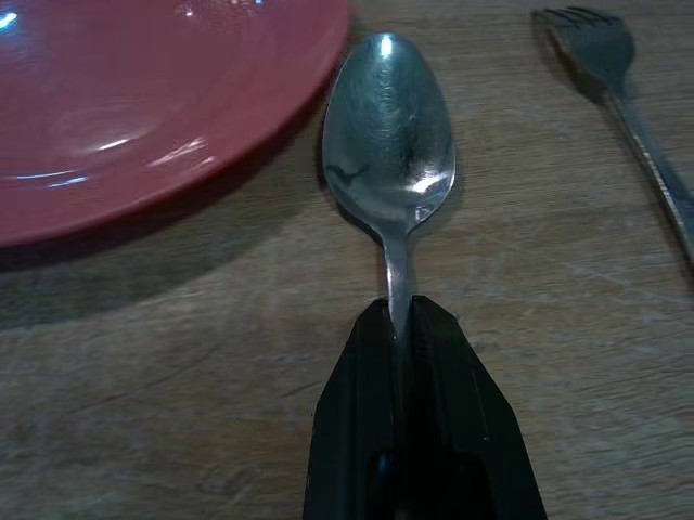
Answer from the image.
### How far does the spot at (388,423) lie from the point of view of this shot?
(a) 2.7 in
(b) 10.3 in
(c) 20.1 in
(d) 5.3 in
(a) 2.7 in

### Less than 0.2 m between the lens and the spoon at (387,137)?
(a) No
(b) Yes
(b) Yes

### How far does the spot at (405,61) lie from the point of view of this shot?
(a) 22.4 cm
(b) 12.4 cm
(b) 12.4 cm

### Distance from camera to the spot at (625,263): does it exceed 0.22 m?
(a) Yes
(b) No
(b) No

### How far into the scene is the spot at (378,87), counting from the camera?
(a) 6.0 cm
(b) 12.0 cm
(b) 12.0 cm

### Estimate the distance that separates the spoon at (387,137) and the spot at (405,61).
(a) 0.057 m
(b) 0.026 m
(b) 0.026 m

